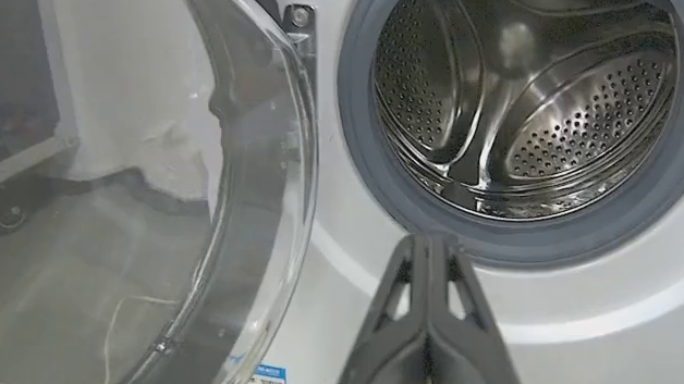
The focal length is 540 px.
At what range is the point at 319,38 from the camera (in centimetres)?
48.7

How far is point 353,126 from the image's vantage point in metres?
0.51

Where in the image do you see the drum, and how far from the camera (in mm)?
(535,70), 786 mm

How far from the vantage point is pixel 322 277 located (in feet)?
1.86

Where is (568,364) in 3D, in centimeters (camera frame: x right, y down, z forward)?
(23.6, 18.4, 52.4)

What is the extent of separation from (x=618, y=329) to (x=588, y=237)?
0.334 feet

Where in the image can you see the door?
(24,200)

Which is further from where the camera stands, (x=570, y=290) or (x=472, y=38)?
(x=472, y=38)

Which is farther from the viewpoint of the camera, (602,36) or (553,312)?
(602,36)

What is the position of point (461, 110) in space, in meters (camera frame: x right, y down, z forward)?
(0.189, -0.131, 0.843)

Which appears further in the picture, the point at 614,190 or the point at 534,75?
the point at 534,75

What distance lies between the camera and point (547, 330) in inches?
20.66

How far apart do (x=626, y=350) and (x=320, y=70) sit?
1.345ft

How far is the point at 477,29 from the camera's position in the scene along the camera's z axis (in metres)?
0.79

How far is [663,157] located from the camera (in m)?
0.44

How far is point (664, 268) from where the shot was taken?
1.532ft

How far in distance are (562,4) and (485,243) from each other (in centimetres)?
41.7

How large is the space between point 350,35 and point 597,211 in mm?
286

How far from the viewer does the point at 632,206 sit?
0.46 m
